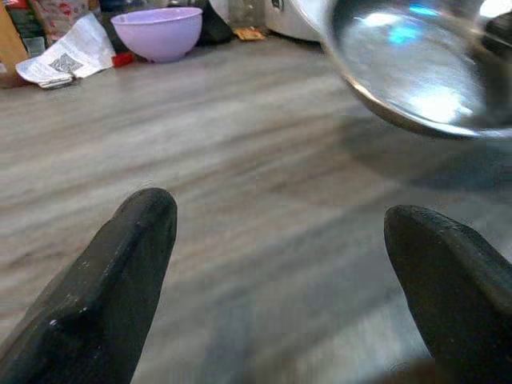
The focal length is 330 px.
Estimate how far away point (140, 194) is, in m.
0.091
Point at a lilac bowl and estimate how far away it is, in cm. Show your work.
Position in the image: (161, 35)
Endpoints: (121, 39), (200, 31)
Size in pixels = sqrt((200 - 121)^2 + (39 - 31)^2) = 79 px
Physical size ≈ 11.6 cm
Distance = focal length * physical size / size in pixels = 330 * 11.6 / 79 = 48.5 cm
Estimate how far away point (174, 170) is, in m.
0.240
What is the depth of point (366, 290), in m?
0.145
